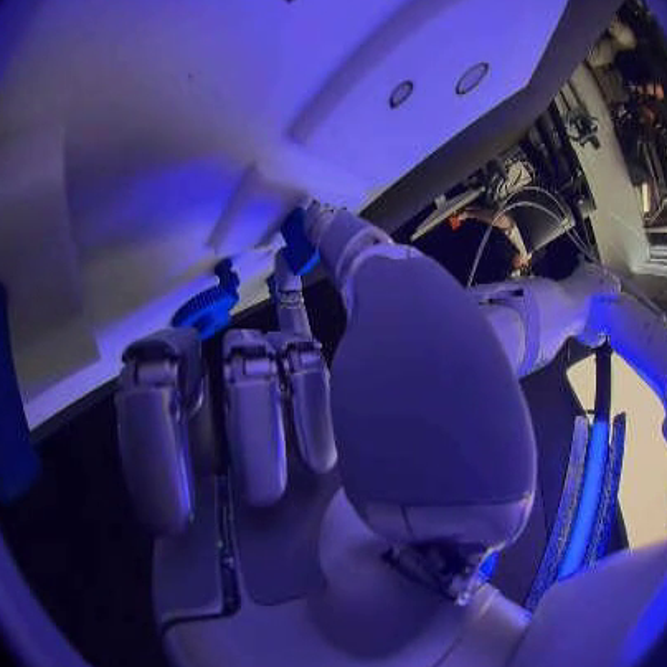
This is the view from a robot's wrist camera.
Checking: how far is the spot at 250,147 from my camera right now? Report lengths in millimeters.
67 millimeters
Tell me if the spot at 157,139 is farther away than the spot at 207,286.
no
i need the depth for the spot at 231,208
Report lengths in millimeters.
89 millimeters
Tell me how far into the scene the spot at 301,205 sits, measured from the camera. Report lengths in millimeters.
119 millimeters
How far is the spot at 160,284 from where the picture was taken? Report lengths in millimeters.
104 millimeters
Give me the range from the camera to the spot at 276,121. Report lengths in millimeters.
63 millimeters
